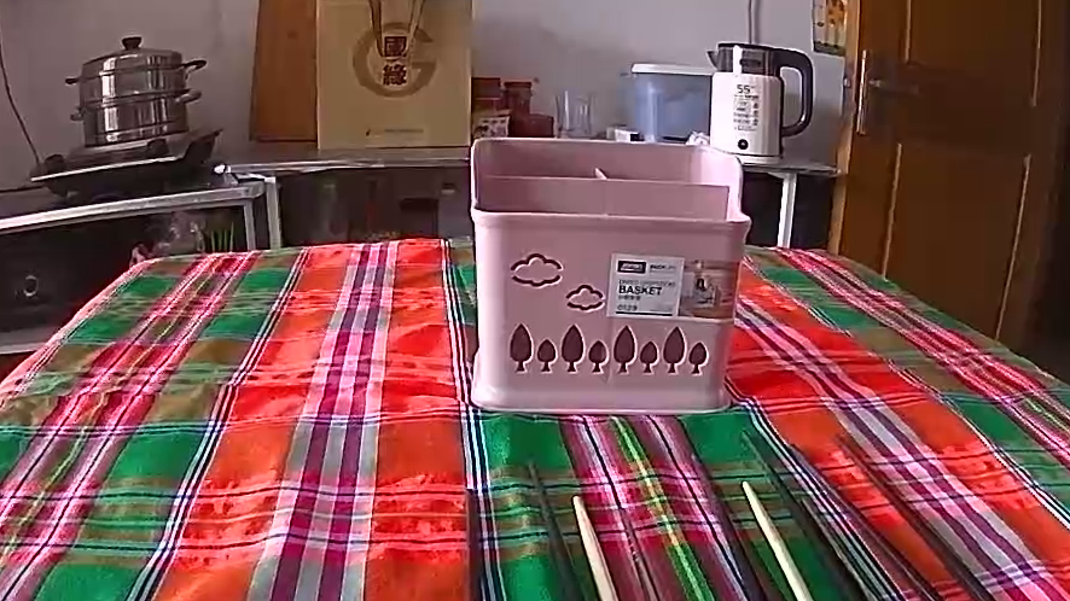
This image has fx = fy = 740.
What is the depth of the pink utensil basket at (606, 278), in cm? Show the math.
Real span ≈ 13.8 cm
Opposite edges: (476, 275), (738, 278)
Apparent span = √((738 − 476)² + (278 − 275)²) = 262 px
Depth = focal length × real span ÷ apparent span = 740 × 13.8 ÷ 262 = 39.0 cm
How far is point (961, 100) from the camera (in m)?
1.331
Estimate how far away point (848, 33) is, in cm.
125.6
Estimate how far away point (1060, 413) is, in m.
0.387
